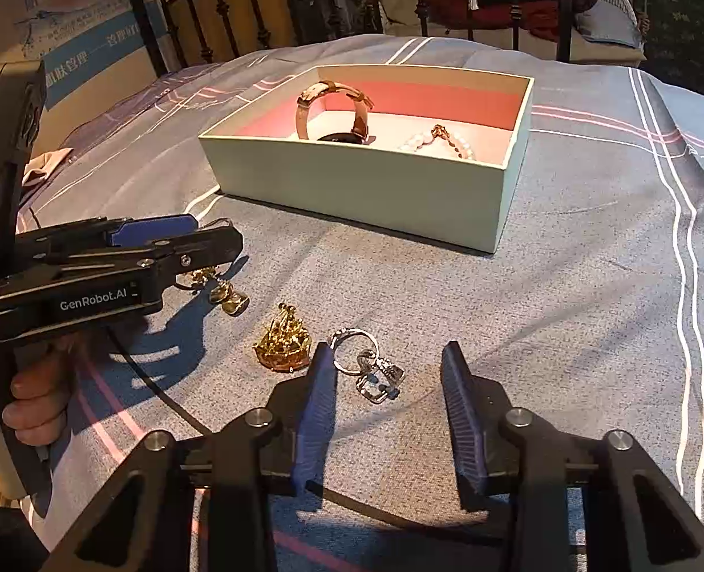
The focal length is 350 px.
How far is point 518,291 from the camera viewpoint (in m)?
0.140

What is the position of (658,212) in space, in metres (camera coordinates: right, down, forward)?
(0.174, -0.039, 0.141)

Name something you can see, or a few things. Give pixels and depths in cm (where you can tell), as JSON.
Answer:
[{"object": "box", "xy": [352, 183], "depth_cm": 17.3}, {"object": "grey-blue bed cover", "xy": [586, 291], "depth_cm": 12.8}, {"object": "dark cable", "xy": [157, 389]}, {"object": "gold ship ornament", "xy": [281, 342], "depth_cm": 14.4}, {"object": "silver keyring", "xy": [372, 365]}]

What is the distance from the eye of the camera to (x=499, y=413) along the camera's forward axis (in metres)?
0.077

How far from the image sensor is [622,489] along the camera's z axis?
0.147ft

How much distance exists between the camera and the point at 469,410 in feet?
0.261

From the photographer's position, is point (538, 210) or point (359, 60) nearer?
point (538, 210)

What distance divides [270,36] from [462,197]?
3.145 feet

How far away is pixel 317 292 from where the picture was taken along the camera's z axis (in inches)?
6.48

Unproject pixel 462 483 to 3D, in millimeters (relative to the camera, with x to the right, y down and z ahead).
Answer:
(33, 63, 93)

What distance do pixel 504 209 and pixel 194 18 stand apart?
1.130m

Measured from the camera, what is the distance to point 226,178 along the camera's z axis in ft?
0.745

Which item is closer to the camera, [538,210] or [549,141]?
[538,210]

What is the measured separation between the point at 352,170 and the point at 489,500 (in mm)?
152

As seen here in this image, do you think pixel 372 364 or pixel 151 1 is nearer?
pixel 372 364

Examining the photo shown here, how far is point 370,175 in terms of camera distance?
0.163m

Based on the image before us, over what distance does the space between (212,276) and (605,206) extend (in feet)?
0.744

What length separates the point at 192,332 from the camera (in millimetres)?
162
